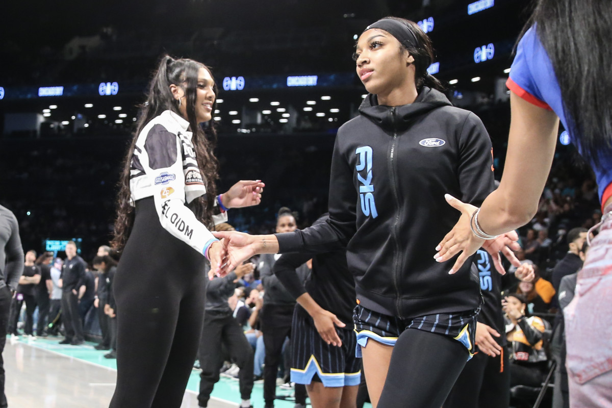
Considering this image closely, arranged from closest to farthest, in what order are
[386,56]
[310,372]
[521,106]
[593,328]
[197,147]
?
[593,328], [521,106], [386,56], [197,147], [310,372]

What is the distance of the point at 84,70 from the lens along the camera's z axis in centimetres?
2533

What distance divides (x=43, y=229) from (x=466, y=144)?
2438 centimetres

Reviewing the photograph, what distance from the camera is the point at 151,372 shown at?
230 cm

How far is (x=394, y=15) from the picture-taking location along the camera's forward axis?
20.6 m

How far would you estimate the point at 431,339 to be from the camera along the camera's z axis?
192 cm

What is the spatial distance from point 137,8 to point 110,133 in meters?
5.27

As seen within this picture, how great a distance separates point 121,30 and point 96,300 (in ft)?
57.4

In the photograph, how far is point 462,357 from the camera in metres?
1.99

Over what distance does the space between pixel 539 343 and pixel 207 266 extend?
366 centimetres

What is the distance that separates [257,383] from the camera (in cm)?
818

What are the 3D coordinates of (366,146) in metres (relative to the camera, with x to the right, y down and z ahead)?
(0.22, -0.21, 2.23)

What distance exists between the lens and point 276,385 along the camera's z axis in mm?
7590

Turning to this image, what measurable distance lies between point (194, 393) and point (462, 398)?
4265 mm

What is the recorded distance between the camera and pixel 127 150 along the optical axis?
110 inches

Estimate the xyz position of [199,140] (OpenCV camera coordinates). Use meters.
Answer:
(-0.49, -0.29, 2.78)

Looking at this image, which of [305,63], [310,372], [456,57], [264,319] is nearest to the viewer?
[310,372]

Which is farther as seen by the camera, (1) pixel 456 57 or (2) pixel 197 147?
(1) pixel 456 57

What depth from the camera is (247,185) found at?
298 cm

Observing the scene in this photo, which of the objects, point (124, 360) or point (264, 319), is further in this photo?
point (264, 319)

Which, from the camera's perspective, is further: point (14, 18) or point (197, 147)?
point (14, 18)

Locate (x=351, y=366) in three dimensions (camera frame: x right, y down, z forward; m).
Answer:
(0.29, 1.03, 3.86)

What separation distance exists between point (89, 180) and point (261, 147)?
288 inches
